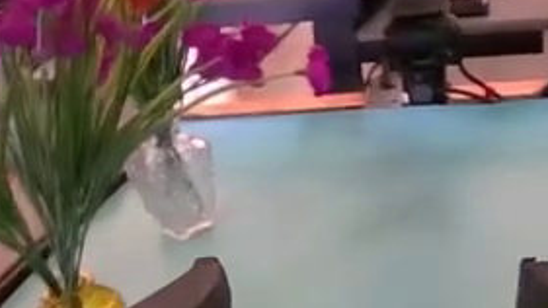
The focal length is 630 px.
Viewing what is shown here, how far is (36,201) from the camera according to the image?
37.9 cm

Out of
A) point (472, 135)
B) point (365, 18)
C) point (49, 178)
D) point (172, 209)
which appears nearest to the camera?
point (49, 178)

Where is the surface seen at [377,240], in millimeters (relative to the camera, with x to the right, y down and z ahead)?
(96, 80, 577)

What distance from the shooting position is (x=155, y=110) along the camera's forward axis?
14.72 inches

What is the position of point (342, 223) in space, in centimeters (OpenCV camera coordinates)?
(6.8, 6.8, 61.9)

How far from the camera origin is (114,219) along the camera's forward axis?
71.4 centimetres

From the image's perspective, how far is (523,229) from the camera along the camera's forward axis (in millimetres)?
549

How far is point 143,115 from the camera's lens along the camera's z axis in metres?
0.37

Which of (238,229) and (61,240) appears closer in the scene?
(61,240)

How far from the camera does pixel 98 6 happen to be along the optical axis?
34.6cm

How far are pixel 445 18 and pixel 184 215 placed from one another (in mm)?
382

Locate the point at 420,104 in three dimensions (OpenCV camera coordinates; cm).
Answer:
(18.9, -6.4, 80.4)

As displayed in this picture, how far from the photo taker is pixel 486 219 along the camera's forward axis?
1.882 feet

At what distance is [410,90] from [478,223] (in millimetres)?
265

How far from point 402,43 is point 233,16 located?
45.6cm

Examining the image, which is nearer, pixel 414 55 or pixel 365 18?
pixel 414 55

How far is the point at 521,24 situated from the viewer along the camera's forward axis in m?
1.05

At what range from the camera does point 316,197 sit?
2.219ft

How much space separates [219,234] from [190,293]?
0.55 meters

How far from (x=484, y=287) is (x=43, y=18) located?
366 millimetres

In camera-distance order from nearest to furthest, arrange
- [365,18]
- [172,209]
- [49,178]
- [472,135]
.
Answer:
[49,178] < [172,209] < [472,135] < [365,18]

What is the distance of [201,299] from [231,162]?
71.4 cm

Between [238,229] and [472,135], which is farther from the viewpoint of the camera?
[472,135]
